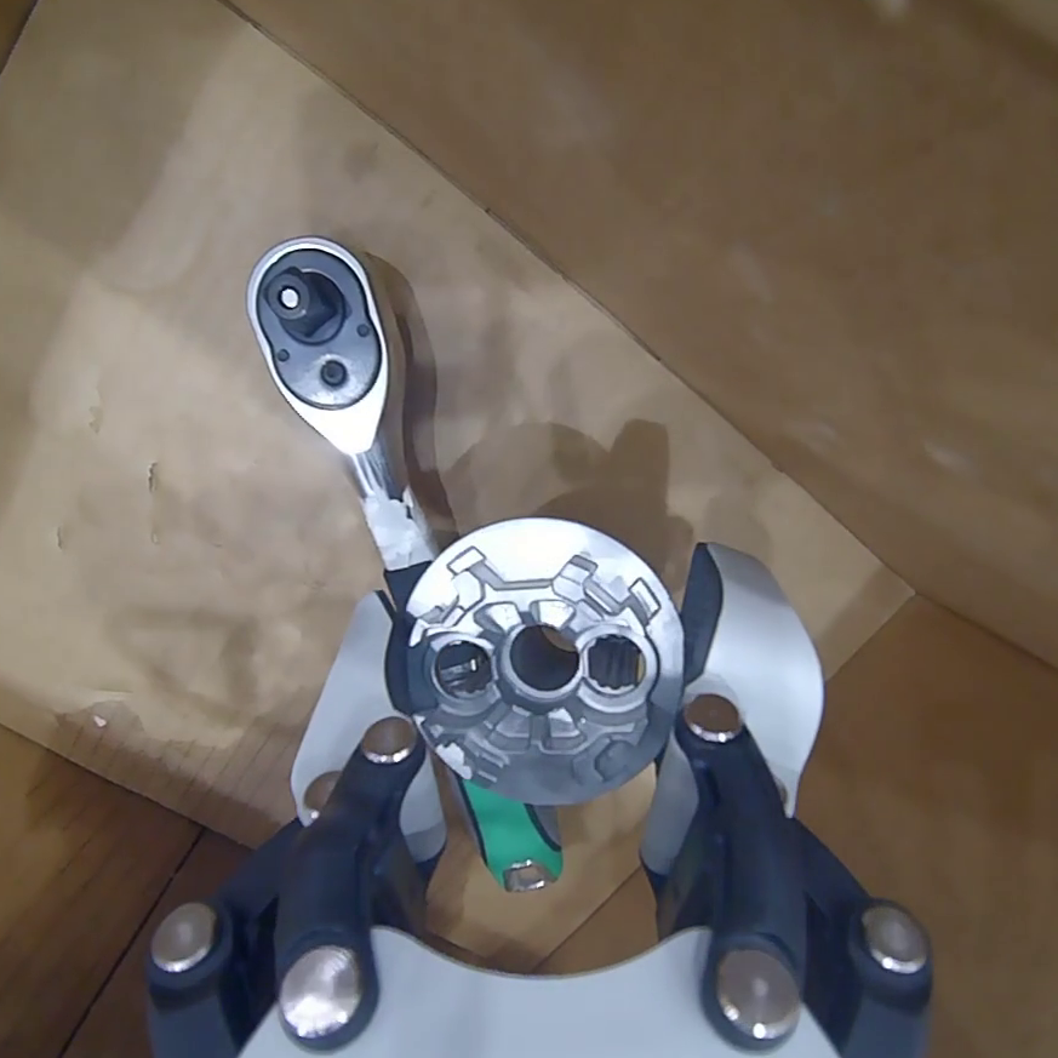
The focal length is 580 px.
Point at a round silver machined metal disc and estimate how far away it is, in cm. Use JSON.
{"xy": [539, 599], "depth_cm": 10.5}
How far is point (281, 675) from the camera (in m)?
0.187
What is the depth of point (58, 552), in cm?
16.6
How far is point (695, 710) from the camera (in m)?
0.082
